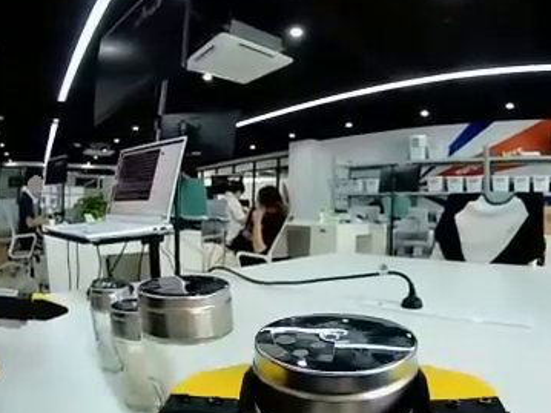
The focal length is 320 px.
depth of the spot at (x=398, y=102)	495.3 centimetres
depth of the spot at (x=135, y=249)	113.3 centimetres
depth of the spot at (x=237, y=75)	355.1 centimetres
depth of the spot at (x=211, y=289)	16.3 centimetres
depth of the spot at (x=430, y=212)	472.5 centimetres
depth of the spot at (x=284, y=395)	7.8 centimetres
